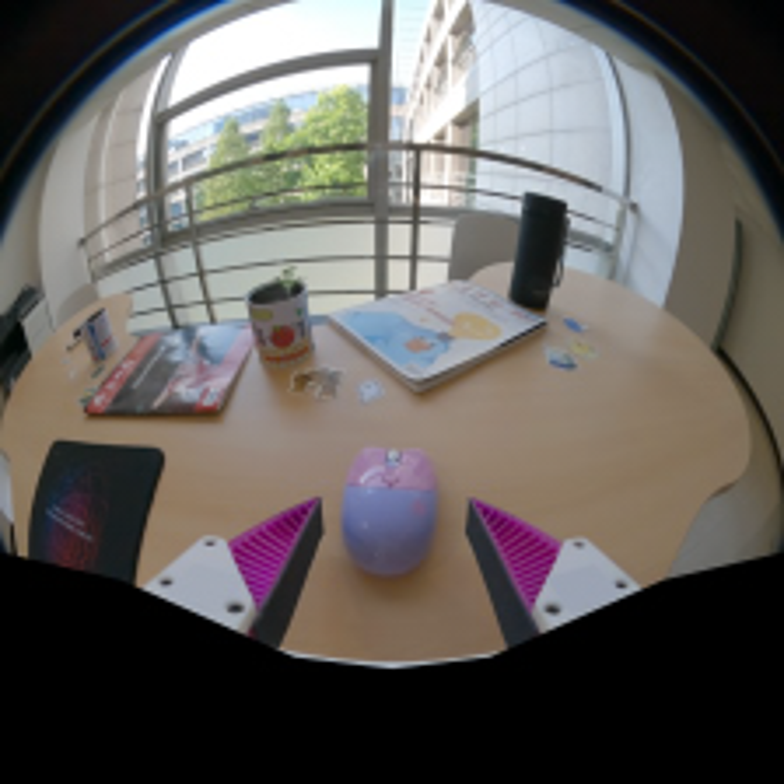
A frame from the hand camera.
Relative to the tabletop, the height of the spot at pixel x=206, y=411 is 0.0 centimetres.
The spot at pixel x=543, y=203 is 19.4 centimetres above the tabletop.
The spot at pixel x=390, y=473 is 4.1 centimetres above the tabletop.
